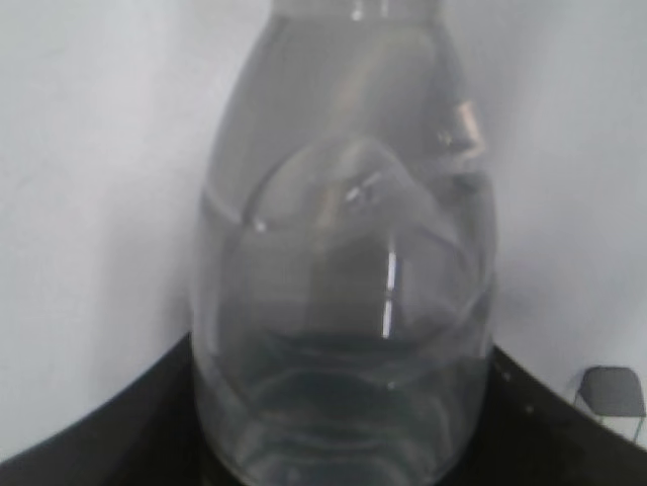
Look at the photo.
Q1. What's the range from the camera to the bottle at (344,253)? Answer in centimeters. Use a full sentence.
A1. The estimated depth of the bottle at (344,253) from the camera is 12.9 cm.

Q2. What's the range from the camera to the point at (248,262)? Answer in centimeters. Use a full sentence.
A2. The estimated depth of the point at (248,262) from the camera is 12.6 cm.

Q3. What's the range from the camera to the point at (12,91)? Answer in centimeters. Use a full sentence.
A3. The estimated depth of the point at (12,91) from the camera is 11.0 cm.

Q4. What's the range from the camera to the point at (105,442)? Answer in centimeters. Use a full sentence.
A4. The estimated depth of the point at (105,442) from the camera is 7.1 cm.

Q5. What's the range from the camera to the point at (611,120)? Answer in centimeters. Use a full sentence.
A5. The estimated depth of the point at (611,120) from the camera is 11.6 cm.

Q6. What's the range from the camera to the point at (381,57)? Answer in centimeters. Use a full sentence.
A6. The estimated depth of the point at (381,57) from the camera is 11.3 cm.

